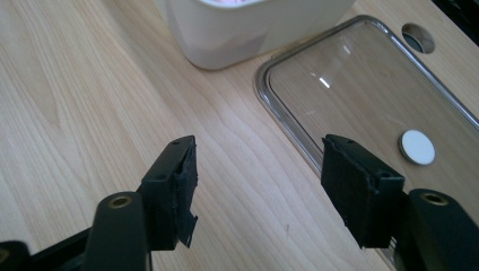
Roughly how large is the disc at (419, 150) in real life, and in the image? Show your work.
True span ≈ 3.8 cm
Opposite edges: (402, 133), (431, 162)
Span in pixels = √((431 − 402)² + (162 − 133)²) = 41 px
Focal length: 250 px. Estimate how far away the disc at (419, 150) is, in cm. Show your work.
Depth = focal length × true span ÷ span in pixels = 250 × 3.8 ÷ 41 = 23.2 cm
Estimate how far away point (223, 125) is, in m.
0.205
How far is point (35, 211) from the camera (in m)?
0.154
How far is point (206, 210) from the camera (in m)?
0.177
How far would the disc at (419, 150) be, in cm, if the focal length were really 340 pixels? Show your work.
Depth = focal length × true span ÷ span in pixels = 340 × 3.8 ÷ 41 = 31.5 cm
